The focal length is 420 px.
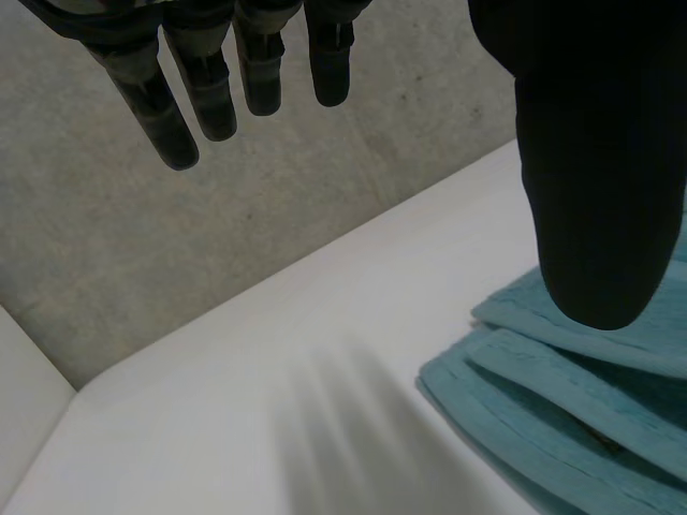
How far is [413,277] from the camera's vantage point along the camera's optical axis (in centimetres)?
44.8

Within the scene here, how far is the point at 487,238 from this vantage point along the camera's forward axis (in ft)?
1.474

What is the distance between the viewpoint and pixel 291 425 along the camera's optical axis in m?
0.319

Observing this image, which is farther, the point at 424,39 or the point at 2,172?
the point at 424,39

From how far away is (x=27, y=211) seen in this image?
573mm

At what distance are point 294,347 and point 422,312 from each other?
5.43 inches

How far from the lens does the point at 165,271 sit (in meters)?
0.640

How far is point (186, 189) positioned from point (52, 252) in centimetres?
20.6

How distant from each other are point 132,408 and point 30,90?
1.408 feet

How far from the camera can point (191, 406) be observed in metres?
0.417

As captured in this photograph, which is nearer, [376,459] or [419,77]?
[376,459]

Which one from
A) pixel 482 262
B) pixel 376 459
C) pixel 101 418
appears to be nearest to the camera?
pixel 376 459

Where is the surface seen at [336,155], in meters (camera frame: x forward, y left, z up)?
(0.671, 0.013, 0.169)

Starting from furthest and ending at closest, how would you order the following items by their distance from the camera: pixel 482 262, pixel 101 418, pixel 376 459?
pixel 101 418
pixel 482 262
pixel 376 459

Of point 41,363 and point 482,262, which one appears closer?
point 482,262

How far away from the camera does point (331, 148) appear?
2.187ft

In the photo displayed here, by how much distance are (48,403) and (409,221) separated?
1.799ft

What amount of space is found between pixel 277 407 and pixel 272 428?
0.078 feet

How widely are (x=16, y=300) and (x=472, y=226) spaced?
24.89 inches

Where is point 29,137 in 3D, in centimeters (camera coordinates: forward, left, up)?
(55.4, 41.8, 16.4)

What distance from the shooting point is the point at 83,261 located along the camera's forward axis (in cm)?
60.6

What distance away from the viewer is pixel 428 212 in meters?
0.606

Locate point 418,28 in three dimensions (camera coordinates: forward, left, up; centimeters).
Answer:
(66.0, -11.6, 36.8)
